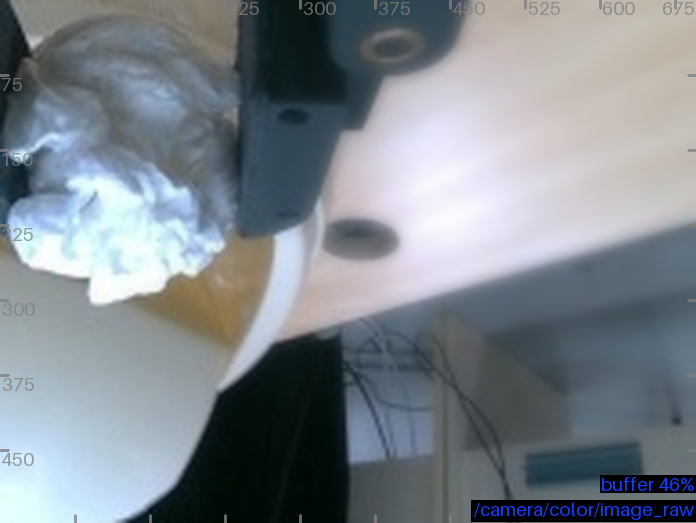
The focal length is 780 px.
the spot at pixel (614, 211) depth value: 45.0cm.
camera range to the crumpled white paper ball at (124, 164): 8.7cm.
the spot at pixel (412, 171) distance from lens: 42.7cm.
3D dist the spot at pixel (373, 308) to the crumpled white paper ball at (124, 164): 48.4cm.
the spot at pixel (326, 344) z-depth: 174.6cm.
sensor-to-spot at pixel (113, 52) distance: 8.6cm.
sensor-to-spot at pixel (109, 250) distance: 9.4cm.
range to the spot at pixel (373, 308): 56.7cm.
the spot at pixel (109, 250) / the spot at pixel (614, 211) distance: 39.5cm.
